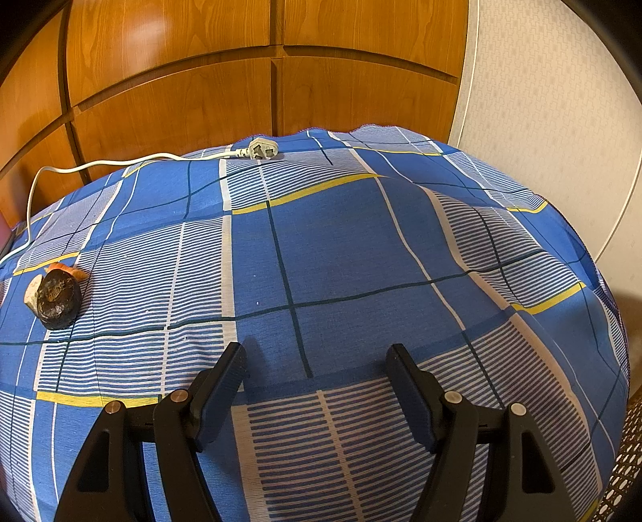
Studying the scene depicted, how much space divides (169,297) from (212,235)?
0.064 meters

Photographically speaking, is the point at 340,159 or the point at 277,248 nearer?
the point at 277,248

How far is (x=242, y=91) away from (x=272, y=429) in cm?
42.7

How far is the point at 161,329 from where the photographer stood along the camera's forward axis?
123mm

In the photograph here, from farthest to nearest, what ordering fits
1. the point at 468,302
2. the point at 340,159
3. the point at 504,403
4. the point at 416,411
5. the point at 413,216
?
the point at 340,159, the point at 413,216, the point at 468,302, the point at 504,403, the point at 416,411

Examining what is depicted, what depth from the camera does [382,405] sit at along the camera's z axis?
10.1 centimetres

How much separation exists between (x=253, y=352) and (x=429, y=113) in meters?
0.553

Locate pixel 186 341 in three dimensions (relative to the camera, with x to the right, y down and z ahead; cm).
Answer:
(-7.1, 3.4, 12.0)

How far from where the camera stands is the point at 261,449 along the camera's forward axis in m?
0.085

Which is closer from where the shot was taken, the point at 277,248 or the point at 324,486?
the point at 324,486

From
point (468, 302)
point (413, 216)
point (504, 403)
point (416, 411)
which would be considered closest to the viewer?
point (416, 411)

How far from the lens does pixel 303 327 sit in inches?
5.12

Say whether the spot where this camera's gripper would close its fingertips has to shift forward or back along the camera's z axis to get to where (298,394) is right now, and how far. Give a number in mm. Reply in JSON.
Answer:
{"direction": "back", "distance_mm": 24}

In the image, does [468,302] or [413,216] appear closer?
[468,302]

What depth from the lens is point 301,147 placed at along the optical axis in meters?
0.317

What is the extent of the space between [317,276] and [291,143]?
268 millimetres

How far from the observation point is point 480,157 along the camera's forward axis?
0.390 metres

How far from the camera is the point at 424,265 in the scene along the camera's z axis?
0.546ft

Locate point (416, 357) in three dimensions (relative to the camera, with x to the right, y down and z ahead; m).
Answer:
(0.053, 0.041, 0.119)

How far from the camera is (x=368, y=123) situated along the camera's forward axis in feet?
1.290

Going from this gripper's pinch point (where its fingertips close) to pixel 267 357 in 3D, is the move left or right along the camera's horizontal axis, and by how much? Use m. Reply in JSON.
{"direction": "left", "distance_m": 0.026}

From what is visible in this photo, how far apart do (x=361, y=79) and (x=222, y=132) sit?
257 mm

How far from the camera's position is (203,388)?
7.5cm

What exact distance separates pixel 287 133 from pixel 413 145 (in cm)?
21.9

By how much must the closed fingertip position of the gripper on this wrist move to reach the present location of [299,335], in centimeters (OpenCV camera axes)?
(-1.0, -0.7, -0.2)

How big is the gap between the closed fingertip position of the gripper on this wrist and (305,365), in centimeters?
1.6

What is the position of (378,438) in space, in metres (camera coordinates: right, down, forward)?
(0.027, 0.070, 0.090)
